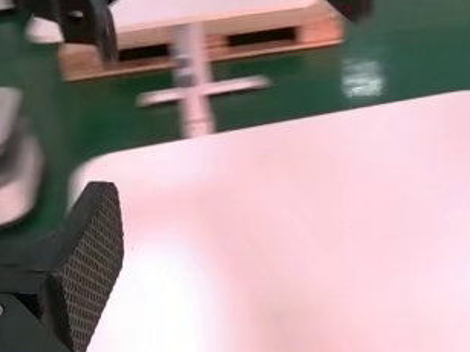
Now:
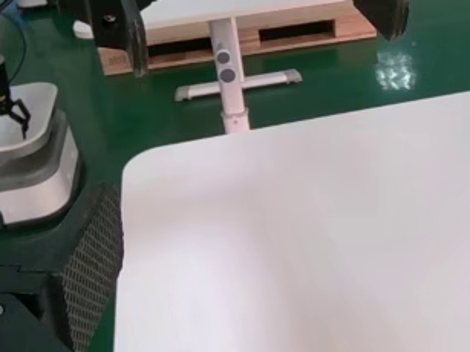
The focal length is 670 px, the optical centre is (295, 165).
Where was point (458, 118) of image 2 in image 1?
[416, 123]
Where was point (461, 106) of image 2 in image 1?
[419, 111]
